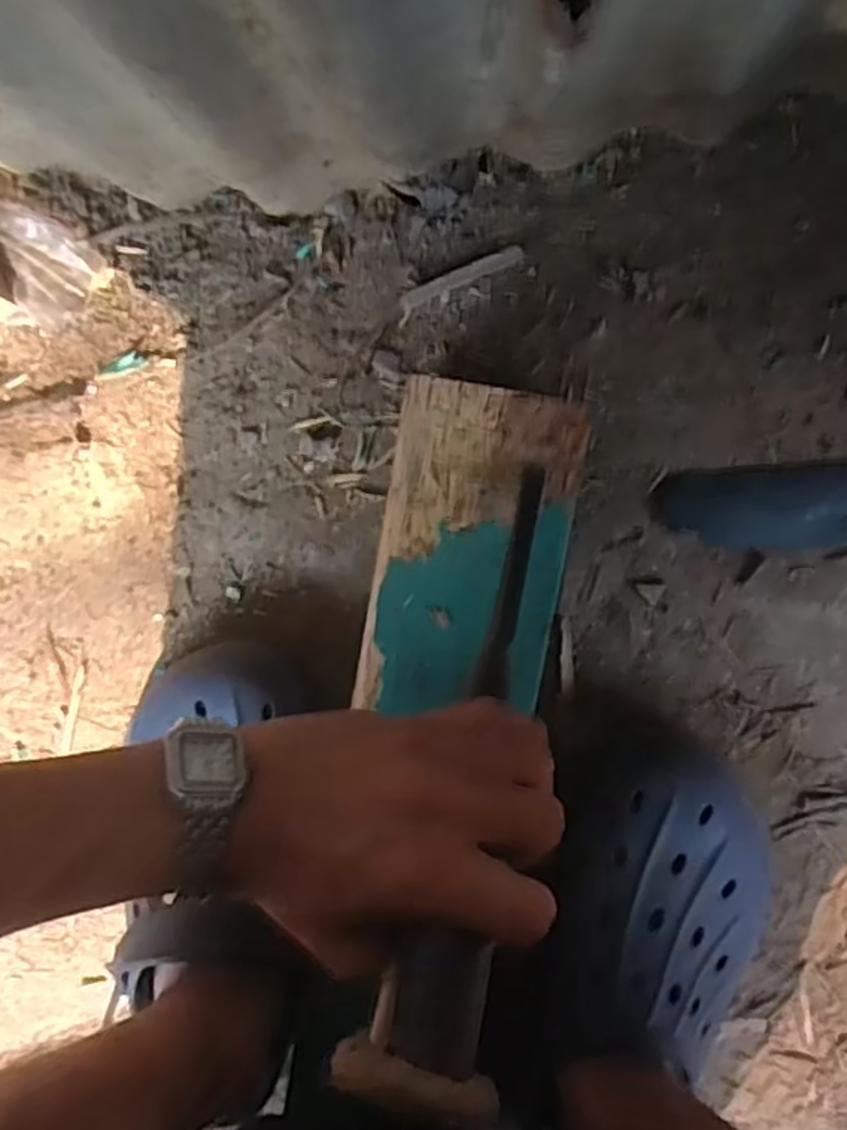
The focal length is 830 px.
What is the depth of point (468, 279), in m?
0.450
